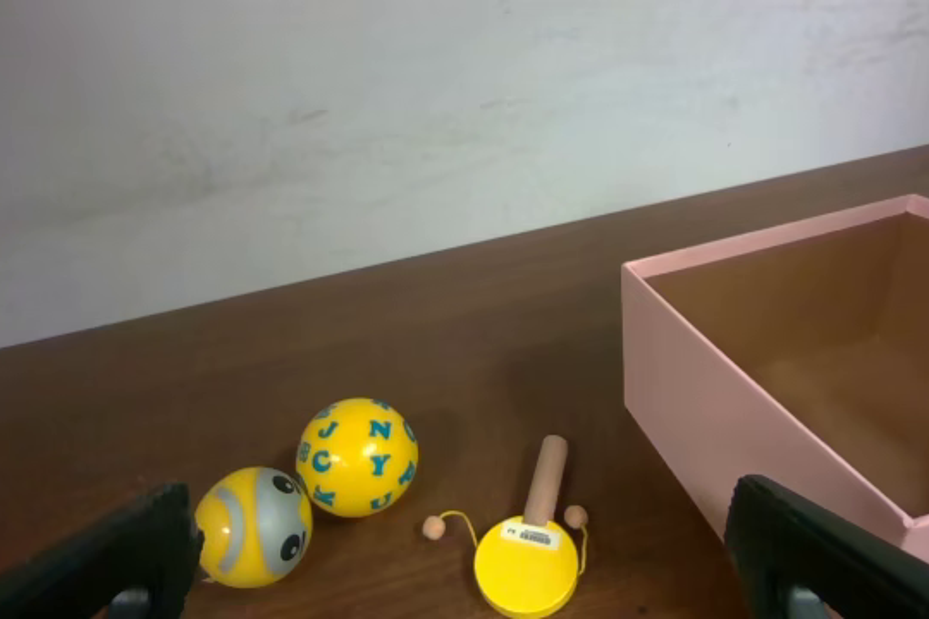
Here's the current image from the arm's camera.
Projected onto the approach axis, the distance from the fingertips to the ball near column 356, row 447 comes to 152 mm.
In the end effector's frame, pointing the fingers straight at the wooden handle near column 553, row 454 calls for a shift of 48 mm right and 138 mm down.
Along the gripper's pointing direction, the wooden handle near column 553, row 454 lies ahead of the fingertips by 175 mm.
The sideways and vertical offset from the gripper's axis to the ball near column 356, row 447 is 56 mm left and 114 mm down.
